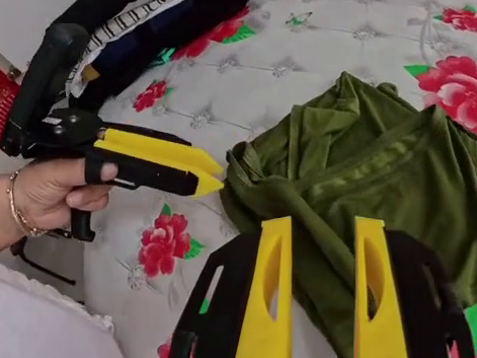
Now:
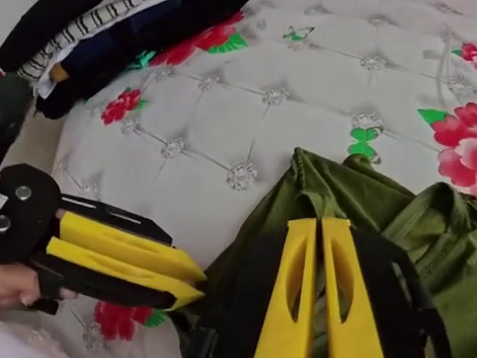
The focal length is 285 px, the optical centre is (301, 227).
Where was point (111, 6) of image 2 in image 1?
[133, 12]
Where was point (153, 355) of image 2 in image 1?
[191, 281]
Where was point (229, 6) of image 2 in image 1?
[236, 3]
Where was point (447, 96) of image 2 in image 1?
[429, 53]
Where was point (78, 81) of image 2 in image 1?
[108, 79]
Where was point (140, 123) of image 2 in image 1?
[169, 106]
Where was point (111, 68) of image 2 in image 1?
[136, 67]
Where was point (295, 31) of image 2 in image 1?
[295, 17]
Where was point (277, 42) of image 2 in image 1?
[281, 27]
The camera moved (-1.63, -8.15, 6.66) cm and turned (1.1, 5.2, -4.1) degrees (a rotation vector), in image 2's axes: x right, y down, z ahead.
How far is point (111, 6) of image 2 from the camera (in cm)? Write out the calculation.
In image 1: (133, 12)
Lens distortion: too large to triangulate
Estimated depth ~ 41.9 cm
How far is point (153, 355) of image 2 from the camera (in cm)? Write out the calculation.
In image 1: (191, 281)
Lens distortion: too large to triangulate
Estimated depth ~ 29.1 cm
